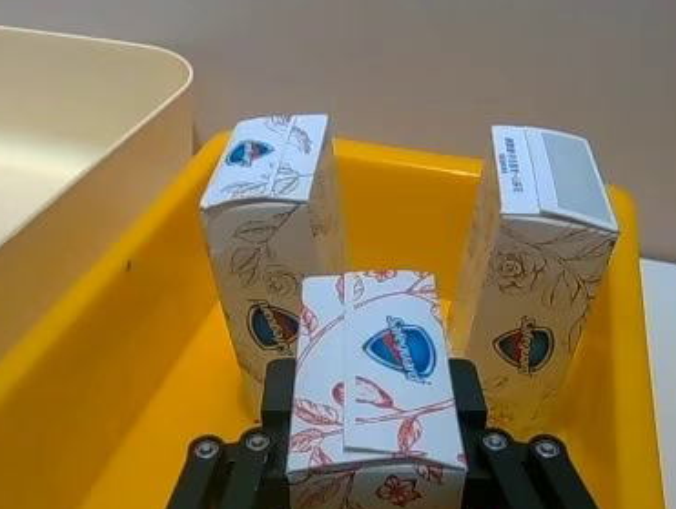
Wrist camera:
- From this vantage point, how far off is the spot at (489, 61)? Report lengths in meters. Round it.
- 0.34 meters
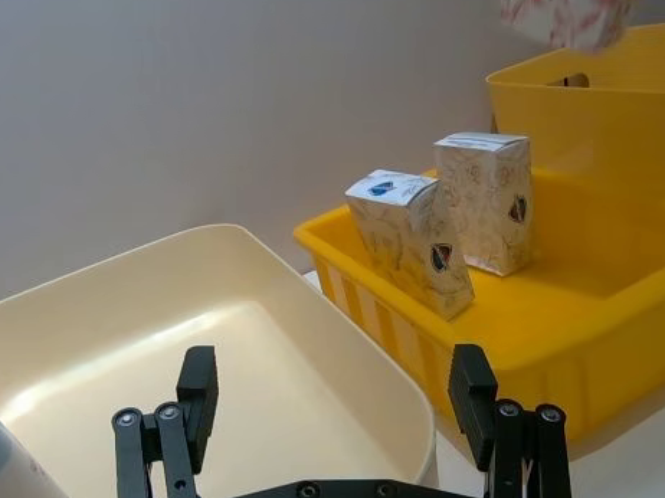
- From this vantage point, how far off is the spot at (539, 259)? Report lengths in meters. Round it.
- 0.43 meters
